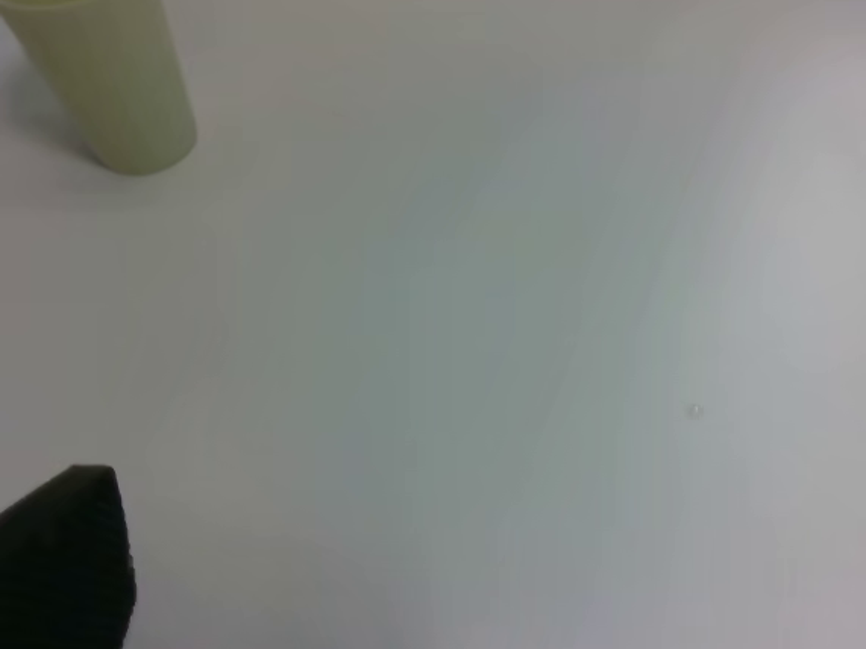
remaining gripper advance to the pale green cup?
Around 306 mm to go.
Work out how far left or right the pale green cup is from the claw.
Maybe 170 mm to the left.
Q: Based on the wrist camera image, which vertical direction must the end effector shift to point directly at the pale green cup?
The gripper should go up.
